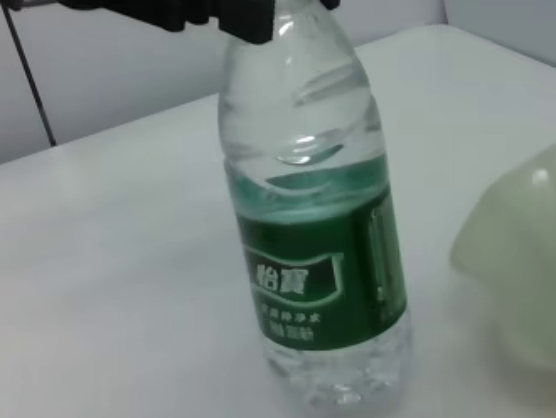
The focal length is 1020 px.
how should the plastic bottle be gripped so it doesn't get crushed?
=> gently, without squeezing too hard
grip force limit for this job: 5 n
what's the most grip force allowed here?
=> 5 n
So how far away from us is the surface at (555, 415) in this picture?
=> 42.0 cm
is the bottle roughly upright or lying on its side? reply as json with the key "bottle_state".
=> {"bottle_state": "roughly upright"}
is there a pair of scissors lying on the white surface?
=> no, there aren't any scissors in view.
